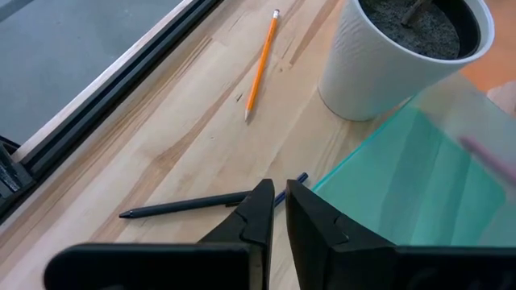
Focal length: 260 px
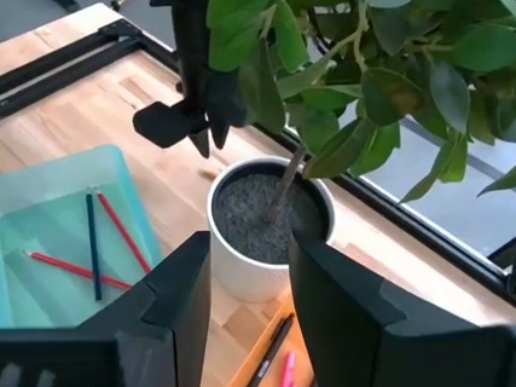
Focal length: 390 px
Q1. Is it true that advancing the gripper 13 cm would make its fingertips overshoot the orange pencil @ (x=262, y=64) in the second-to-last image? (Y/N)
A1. N.

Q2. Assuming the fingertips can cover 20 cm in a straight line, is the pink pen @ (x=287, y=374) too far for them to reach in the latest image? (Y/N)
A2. Y.

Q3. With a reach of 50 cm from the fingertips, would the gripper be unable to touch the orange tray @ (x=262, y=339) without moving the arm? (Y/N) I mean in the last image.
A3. N.

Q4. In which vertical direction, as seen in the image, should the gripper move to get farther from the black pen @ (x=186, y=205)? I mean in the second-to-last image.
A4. Up.

